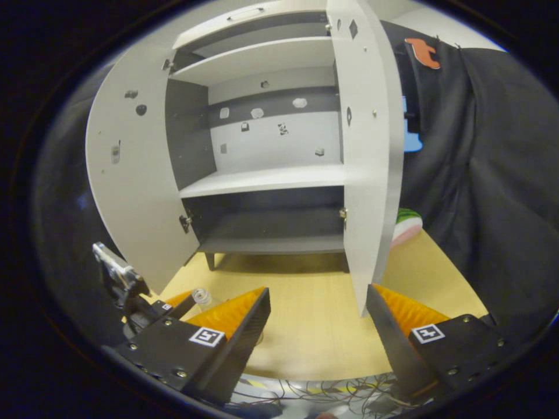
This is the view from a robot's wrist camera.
**Question:** What's the distance from my viewpoint to the table seen at (x=315, y=331) in millimeters? Digits only.
**Answer:** 370

**Question:** Tell me: the point at (x=336, y=214) or the point at (x=418, y=275), which is nearer the camera?
**Answer:** point at (x=418, y=275)

**Question:** From where the camera stands, is the point at (x=462, y=235) or the point at (x=370, y=234) closer?
**Answer:** point at (x=370, y=234)

**Question:** At what distance from the camera does the point at (x=367, y=148) appear in millimeters? Digits only.
**Answer:** 209

**Question:** Need the farther of the point at (x=324, y=303) and the point at (x=265, y=87) from the camera.
**Answer:** point at (x=265, y=87)

**Question:** If I drew a straight line from the table seen at (x=315, y=331) to the point at (x=370, y=234), how long would it be in millimeters? Digits only.
**Answer:** 346

**Question:** Distance between the point at (x=265, y=87) and the point at (x=418, y=275) please
In millimeters, please. Digits only.
**Answer:** 947

